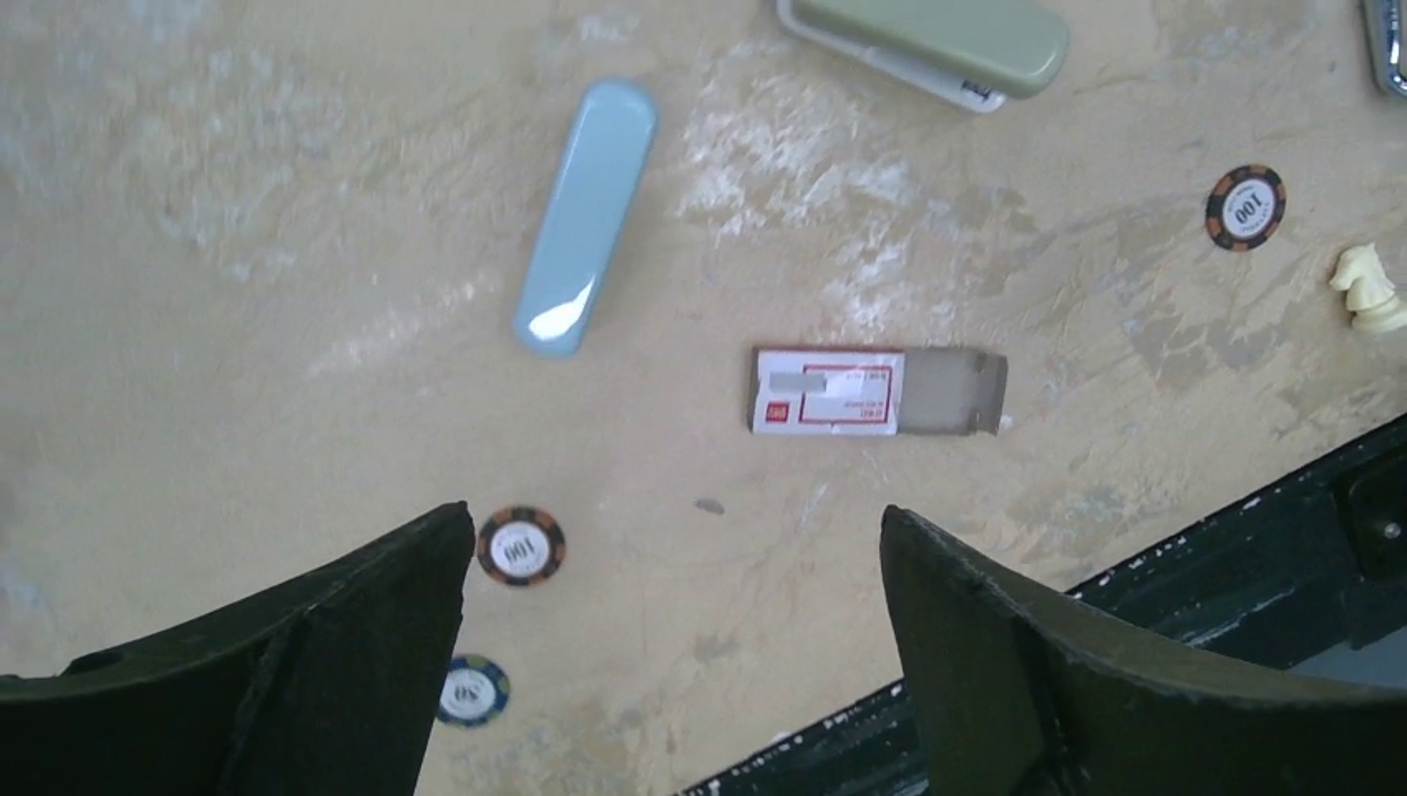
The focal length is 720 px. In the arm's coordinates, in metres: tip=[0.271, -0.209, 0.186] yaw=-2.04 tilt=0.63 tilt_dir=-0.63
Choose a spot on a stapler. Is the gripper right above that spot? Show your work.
Stapler: at (974, 50)
Where the gripper would land: (645, 372)
Gap right in the picture ≈ 0.117 m
Gap up in the picture ≈ 0.125 m
Picture right, in the arm's axes = (cos(yaw), sin(yaw)) = (cos(-2.04), sin(-2.04)) = (-0.452, -0.892)
Picture up, in the arm's axes = (-sin(yaw), cos(yaw)) = (0.892, -0.452)
Move = gap right × picture right + gap up × picture up = 0.117 × (-0.452, -0.892) + 0.125 × (0.892, -0.452) = (0.059, -0.161) m
Target = tip + move = (0.271, -0.209) + (0.059, -0.161) = (0.330, -0.370) m
Length of the move = √(0.059² + (-0.161)²) = 0.171 m
Lined up (within 0.02 m)? 0.171 ≥ 0.02, so no
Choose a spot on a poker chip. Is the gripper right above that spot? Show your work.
Poker chip: at (1248, 194)
Where the gripper would land: (645, 372)
Gap right in the picture ≈ 0.284 m
Gap up in the picture ≈ 0.083 m
Picture right, in the arm's axes = (cos(yaw), sin(yaw)) = (cos(-2.04), sin(-2.04)) = (-0.452, -0.892)
Picture up, in the arm's axes = (-sin(yaw), cos(yaw)) = (0.892, -0.452)
Move = gap right × picture right + gap up × picture up = 0.284 × (-0.452, -0.892) + 0.083 × (0.892, -0.452) = (-0.054, -0.291) m
Target = tip + move = (0.271, -0.209) + (-0.054, -0.291) = (0.217, -0.500) m
Length of the move = √((-0.054)² + (-0.291)²) = 0.296 m
Lined up (within 0.02 m)? 0.296 ≥ 0.02, so no
